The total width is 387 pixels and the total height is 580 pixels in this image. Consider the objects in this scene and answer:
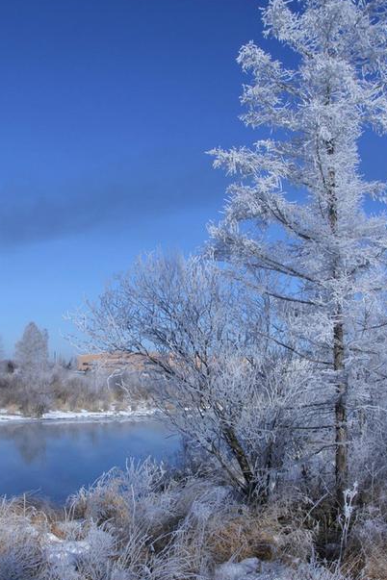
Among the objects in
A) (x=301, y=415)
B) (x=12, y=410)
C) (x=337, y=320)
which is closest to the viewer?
(x=337, y=320)

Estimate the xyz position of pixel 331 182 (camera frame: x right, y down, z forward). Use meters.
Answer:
(1.55, -1.20, 6.16)

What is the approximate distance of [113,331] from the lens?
705 centimetres

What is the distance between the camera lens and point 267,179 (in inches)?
234

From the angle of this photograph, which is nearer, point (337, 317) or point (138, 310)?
point (337, 317)

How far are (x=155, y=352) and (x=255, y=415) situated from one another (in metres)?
1.58

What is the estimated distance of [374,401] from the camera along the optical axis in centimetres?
851

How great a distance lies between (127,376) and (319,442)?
9.21 feet

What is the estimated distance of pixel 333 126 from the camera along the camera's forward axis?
5774 millimetres

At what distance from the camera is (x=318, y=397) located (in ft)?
23.5

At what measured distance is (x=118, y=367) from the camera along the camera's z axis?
23.4ft

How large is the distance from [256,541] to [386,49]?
18.2 feet

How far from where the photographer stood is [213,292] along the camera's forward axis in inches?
281

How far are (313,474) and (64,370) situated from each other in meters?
34.2

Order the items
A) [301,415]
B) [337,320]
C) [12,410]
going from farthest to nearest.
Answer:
[12,410]
[301,415]
[337,320]

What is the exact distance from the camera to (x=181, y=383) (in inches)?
272

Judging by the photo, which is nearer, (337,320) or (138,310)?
(337,320)

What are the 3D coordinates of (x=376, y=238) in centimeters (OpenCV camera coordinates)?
(207, -58, 613)

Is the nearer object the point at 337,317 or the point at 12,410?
the point at 337,317

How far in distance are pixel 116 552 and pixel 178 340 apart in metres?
2.98

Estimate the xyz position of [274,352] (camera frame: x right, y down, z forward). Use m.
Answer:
(1.09, 0.84, 7.15)

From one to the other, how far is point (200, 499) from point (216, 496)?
0.92ft

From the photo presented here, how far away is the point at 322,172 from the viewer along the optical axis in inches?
245
